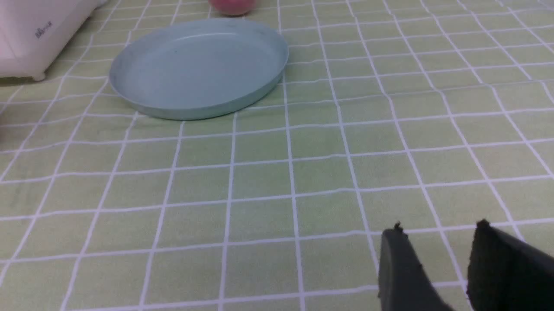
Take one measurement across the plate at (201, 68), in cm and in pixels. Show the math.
Actual size ≈ 18.5 cm
Opposite edges: (110, 83), (288, 56)
Size in pixels = √((288 - 110)² + (83 - 56)²) = 180 px
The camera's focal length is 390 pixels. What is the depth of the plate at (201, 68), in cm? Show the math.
Distance = focal length × actual size / size in pixels = 390 × 18.5 / 180 = 40.1 cm
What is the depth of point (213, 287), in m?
0.242
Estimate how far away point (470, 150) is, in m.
0.315
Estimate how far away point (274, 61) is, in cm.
42.8
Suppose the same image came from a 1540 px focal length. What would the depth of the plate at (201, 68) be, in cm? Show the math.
Distance = focal length × actual size / size in pixels = 1540 × 18.5 / 180 = 158.3 cm
